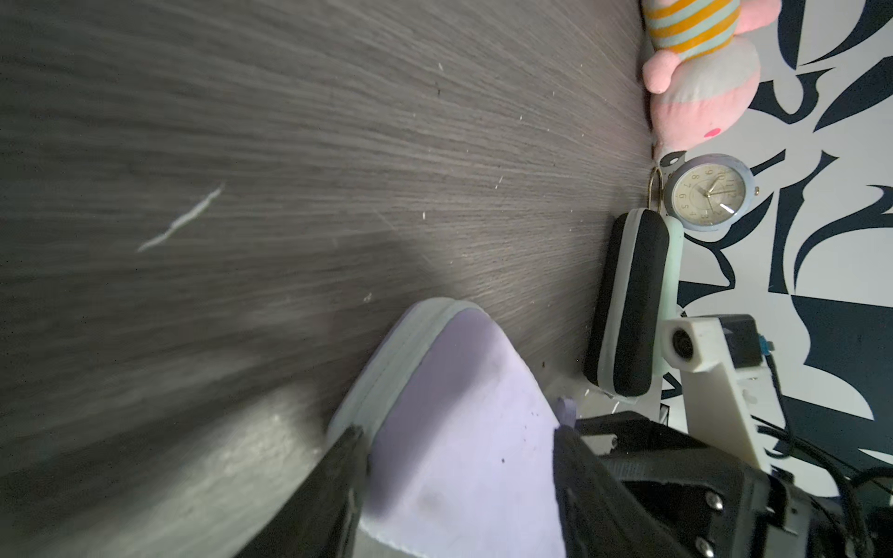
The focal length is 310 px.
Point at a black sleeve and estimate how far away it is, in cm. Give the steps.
Pixel: (632, 299)
Edges: (615, 392), (638, 210)
Span in pixels = √((638 - 615)² + (392 - 210)²) = 183 px
Real span ≈ 16.3 cm
Depth = focal length × real span / span in pixels = 310 × 16.3 / 183 = 27.6 cm
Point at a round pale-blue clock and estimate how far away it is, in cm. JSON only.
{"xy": [708, 193], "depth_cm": 37.8}
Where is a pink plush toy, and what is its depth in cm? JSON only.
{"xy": [696, 73], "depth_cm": 31.4}
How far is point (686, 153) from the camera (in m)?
0.371
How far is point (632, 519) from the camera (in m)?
0.060
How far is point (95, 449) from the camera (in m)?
0.074
